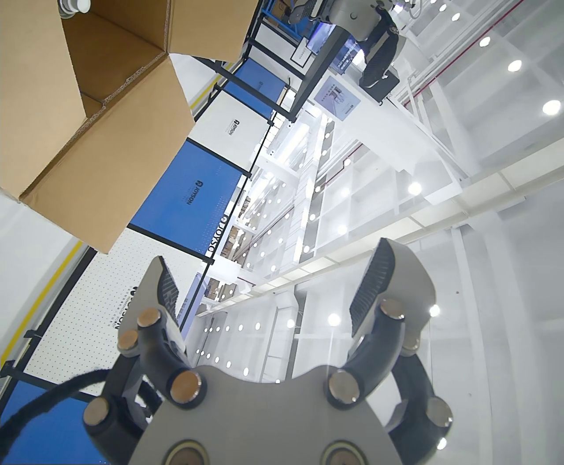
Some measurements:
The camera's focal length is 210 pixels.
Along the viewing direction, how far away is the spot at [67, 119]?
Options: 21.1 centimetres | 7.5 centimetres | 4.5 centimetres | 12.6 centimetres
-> 21.1 centimetres
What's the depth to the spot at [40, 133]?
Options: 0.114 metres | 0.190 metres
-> 0.190 metres
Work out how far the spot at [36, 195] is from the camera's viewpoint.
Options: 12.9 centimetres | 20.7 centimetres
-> 20.7 centimetres
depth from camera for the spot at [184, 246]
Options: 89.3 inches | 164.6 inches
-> 89.3 inches
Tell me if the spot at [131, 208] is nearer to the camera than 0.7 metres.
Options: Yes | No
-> Yes
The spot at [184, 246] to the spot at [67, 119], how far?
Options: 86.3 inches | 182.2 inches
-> 86.3 inches
